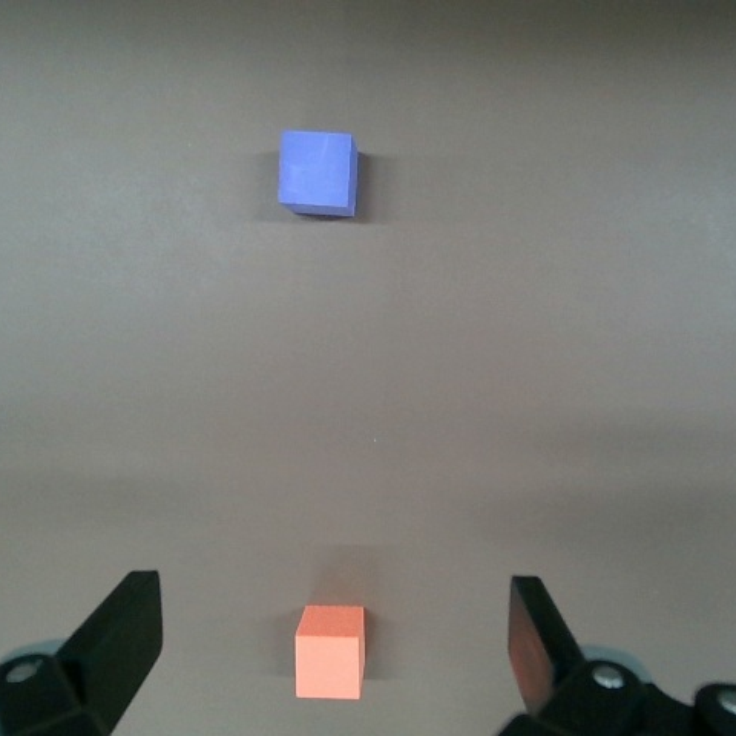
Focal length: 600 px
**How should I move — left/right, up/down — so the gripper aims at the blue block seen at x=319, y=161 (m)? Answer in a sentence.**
You'd go 0.036 meters left and 0.194 meters up.

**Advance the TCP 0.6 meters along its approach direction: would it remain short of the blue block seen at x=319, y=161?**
Nope

